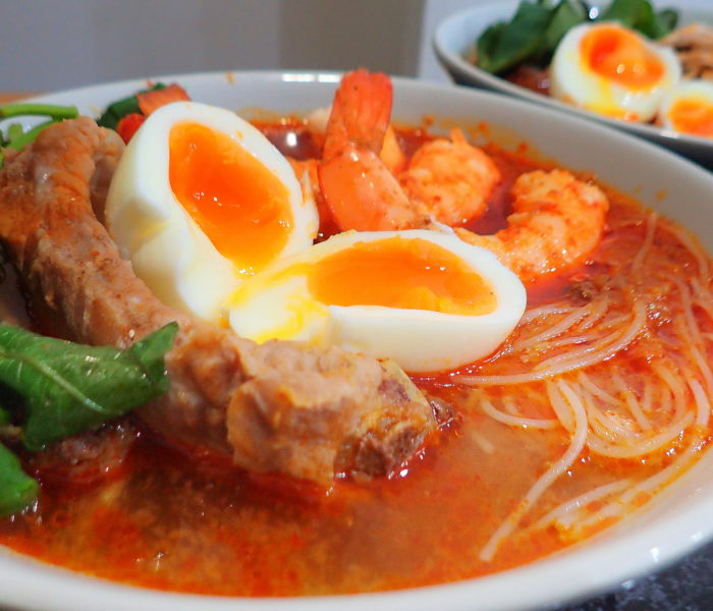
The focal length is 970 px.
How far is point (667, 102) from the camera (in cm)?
28.4
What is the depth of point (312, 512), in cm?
15.0
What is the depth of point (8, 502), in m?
0.143
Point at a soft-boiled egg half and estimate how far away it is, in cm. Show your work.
Location: (386, 299)
Edge pixels: (231, 297), (525, 301)
Size in the image = sqrt((525 - 231)**2 + (301 - 297)**2) = 294 px
Real size ~ 5.2 cm
Distance = focal length * real size / size in the image = 970 * 5.2 / 294 = 17.2 cm
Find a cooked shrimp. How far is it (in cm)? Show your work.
Location: (382, 163)
Edge pixels: (327, 130), (482, 212)
Size in the image = sqrt((482 - 327)**2 + (212 - 130)**2) = 175 px
Real size ~ 3.8 cm
Distance = focal length * real size / size in the image = 970 * 3.8 / 175 = 21.1 cm
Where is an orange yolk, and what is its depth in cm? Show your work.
Location: (401, 278)
Edge pixels: (310, 270), (491, 288)
Size in the image = sqrt((491 - 310)**2 + (288 - 270)**2) = 182 px
Real size ~ 3.3 cm
Distance = focal length * real size / size in the image = 970 * 3.3 / 182 = 17.6 cm
